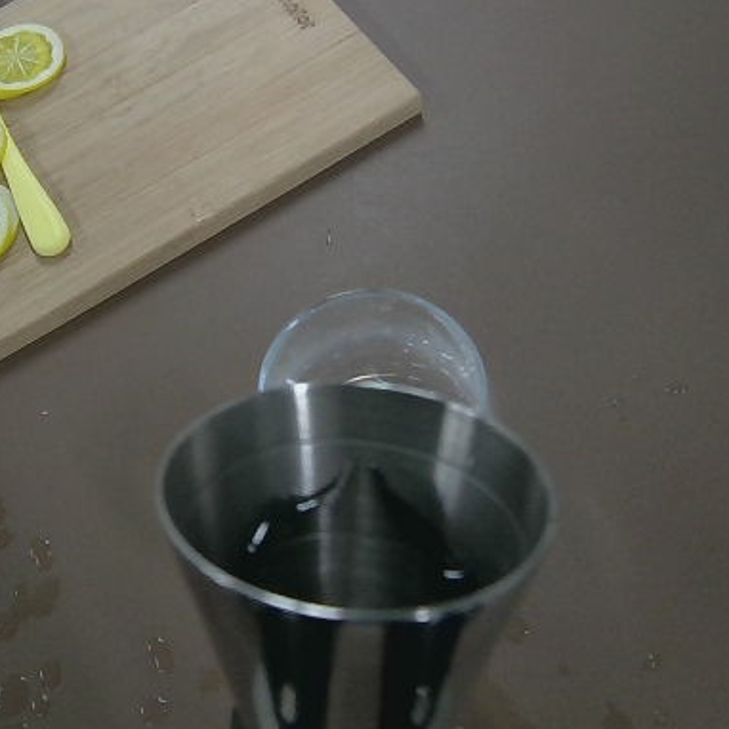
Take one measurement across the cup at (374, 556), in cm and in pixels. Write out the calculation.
Physical size ~ 9.7 cm
Endpoints: (178, 556), (541, 556)
Size in pixels = 541 - 178 = 363 px
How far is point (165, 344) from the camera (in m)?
0.477
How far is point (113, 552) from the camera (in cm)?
42.9
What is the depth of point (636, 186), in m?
0.475
